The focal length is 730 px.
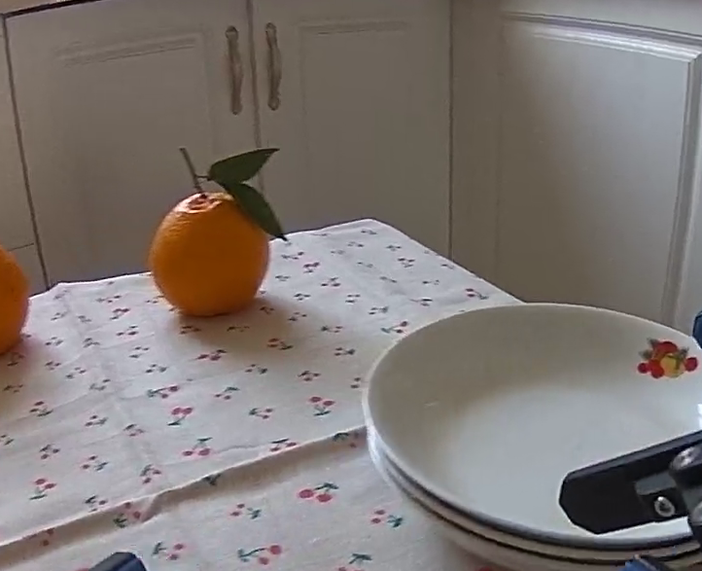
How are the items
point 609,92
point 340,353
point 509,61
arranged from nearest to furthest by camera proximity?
point 340,353
point 609,92
point 509,61

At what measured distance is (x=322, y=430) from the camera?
359 mm

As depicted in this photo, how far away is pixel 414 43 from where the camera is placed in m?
1.245

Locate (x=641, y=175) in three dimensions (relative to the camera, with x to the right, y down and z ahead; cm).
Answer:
(39.8, -16.1, 94.4)

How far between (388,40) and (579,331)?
97.0cm

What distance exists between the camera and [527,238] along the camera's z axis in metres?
1.215

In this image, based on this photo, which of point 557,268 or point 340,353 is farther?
point 557,268

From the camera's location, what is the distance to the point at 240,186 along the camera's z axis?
18.53 inches

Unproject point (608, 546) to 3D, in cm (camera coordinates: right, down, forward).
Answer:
(8.3, 8.2, 21.2)

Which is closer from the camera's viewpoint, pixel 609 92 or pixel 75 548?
pixel 75 548

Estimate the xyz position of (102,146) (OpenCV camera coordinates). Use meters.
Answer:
(-0.383, -0.223, 1.069)

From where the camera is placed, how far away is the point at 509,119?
1182 millimetres

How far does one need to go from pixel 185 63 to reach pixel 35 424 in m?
0.836

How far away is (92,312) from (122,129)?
65.3 centimetres

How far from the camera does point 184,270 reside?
1.524 feet

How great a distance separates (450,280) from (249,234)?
0.155 metres

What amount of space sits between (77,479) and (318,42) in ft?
3.218

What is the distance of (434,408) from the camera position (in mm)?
333

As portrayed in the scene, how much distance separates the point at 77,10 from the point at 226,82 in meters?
0.271

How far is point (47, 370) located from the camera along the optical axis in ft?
1.401

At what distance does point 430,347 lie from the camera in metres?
0.346

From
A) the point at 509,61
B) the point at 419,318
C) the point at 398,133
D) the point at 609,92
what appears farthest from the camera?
the point at 398,133

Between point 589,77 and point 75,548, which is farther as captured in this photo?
point 589,77
